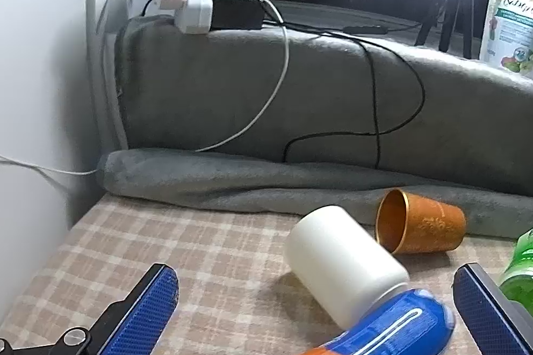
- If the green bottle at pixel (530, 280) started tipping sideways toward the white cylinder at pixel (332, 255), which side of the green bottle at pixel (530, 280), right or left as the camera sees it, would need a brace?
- Left.
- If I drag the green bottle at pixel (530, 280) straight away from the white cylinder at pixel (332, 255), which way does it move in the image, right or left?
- Right.
